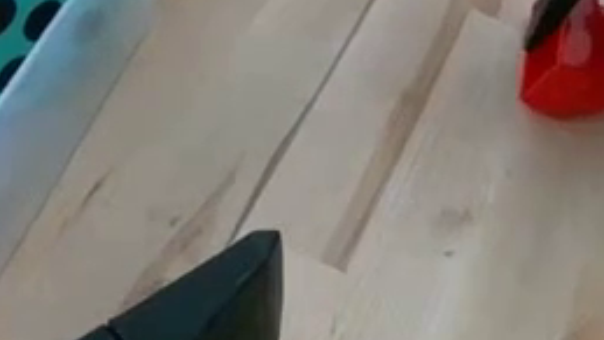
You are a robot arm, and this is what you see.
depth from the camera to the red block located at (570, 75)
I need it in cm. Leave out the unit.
31.6
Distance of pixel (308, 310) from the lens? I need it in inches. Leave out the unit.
11.2
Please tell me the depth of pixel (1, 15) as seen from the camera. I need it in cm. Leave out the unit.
25.7
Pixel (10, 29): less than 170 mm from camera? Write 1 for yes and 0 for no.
0
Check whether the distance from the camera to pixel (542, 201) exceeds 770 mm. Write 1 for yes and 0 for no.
0
